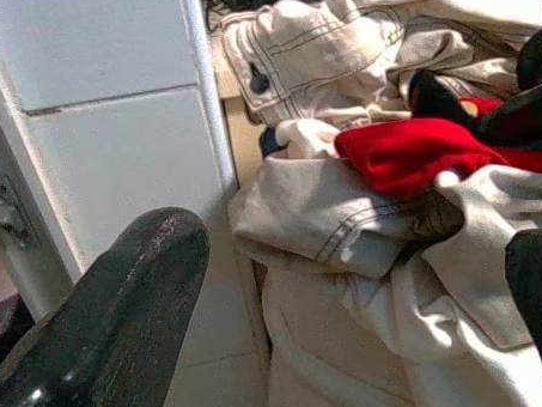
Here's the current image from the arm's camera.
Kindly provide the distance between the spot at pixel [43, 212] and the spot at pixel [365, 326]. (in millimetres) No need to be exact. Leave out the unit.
247
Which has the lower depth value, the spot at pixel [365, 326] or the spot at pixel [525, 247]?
spot at pixel [525, 247]
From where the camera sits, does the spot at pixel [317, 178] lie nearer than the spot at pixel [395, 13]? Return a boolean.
True
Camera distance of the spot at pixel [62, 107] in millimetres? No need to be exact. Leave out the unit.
340
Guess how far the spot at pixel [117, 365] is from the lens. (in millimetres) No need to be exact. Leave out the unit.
65
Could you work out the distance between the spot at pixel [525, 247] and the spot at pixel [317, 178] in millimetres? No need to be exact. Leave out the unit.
201
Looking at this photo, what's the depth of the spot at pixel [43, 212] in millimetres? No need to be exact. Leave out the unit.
367
